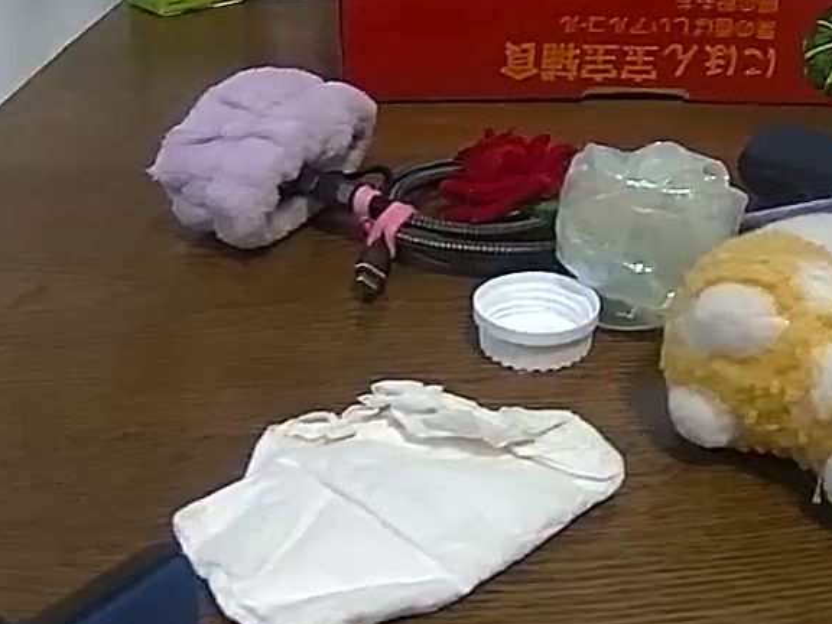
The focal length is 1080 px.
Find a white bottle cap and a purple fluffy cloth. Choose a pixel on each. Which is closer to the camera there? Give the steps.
White bottle cap: pixel (538, 318), depth ≈ 35.4 cm
Purple fluffy cloth: pixel (263, 149), depth ≈ 39.9 cm
Depths: 35.4 < 39.9
Answer: white bottle cap
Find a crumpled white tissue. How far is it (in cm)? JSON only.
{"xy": [393, 513], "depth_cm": 27.0}
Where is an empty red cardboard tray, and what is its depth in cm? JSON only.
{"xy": [624, 41], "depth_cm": 58.3}
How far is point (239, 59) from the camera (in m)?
0.666
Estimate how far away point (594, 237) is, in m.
0.358
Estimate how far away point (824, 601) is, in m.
0.261
